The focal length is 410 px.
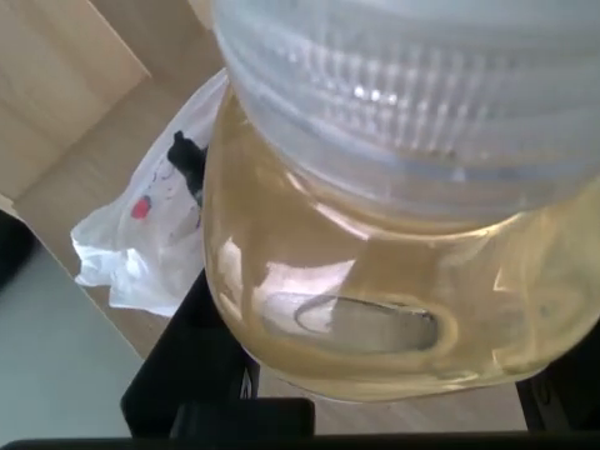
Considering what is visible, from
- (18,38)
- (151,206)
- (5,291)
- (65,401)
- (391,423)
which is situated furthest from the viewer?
(5,291)

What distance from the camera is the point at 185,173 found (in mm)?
439

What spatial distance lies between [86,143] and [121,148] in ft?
0.301

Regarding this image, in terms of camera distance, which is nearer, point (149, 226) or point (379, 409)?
point (379, 409)

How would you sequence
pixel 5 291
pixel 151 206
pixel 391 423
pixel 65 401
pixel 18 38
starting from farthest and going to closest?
pixel 5 291 → pixel 65 401 → pixel 18 38 → pixel 151 206 → pixel 391 423

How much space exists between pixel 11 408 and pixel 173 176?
1.406 metres

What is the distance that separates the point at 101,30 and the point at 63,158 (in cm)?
22.9

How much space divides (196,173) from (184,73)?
419mm

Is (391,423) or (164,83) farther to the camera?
(164,83)

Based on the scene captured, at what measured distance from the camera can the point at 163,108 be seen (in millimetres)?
736

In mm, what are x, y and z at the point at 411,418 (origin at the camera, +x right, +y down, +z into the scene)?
(97, 167, 345)

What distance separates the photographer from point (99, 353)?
1436 millimetres

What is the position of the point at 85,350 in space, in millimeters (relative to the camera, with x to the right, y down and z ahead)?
(-728, 430, 1463)

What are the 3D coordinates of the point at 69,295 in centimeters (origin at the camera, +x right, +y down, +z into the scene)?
(-86.9, 26.8, 162.9)

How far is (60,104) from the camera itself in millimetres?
724

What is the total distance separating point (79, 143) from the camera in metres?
0.765

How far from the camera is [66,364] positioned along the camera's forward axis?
145.5 centimetres

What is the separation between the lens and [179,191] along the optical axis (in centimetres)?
49.2

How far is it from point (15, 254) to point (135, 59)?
136.0 cm

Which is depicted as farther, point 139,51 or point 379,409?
point 139,51

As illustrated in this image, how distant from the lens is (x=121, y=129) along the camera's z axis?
742mm

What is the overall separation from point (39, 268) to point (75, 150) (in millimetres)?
1253

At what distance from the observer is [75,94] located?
0.732m
